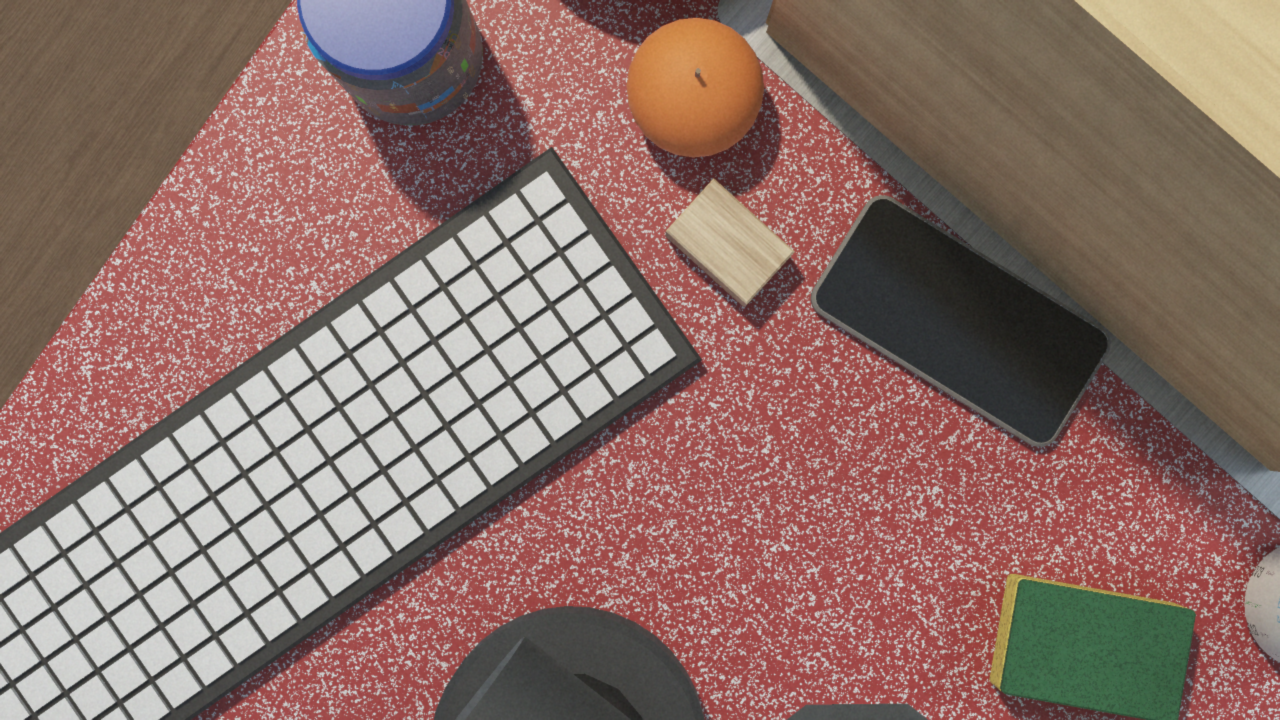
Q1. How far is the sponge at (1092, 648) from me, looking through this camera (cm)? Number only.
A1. 78.3

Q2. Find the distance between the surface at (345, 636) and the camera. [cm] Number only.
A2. 81.4

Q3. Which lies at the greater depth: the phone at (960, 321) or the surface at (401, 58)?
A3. phone at (960, 321)

